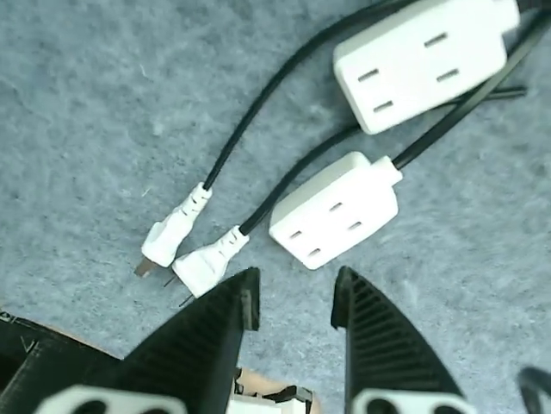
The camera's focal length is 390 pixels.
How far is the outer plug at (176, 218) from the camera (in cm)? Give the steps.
Physical span ~ 4.9 cm
Endpoints: (143, 276), (196, 185)
Span in the image = sqrt((196 - 143)**2 + (276 - 185)**2) = 105 px
Distance = focal length * physical span / span in the image = 390 * 4.9 / 105 = 18.2 cm
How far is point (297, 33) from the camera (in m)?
0.137
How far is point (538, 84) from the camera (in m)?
0.141
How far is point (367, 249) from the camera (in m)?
0.186
